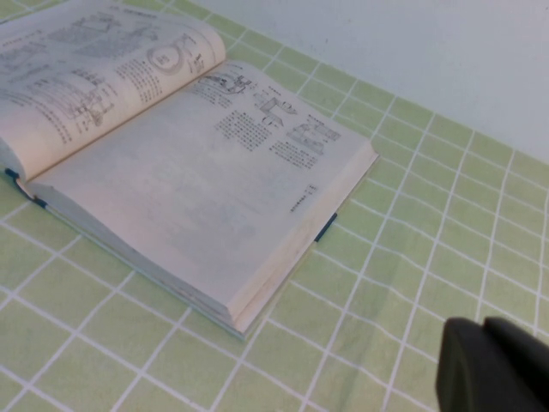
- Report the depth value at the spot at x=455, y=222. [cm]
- I'd estimate 48.8 cm.
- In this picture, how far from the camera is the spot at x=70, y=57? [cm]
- Estimated at 46.9 cm.
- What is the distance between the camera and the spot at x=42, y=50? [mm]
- 479 mm or so.
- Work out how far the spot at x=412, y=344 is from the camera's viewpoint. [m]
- That's 0.383 m.
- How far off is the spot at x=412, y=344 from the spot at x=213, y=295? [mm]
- Just about 152 mm.
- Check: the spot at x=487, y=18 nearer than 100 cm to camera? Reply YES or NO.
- YES
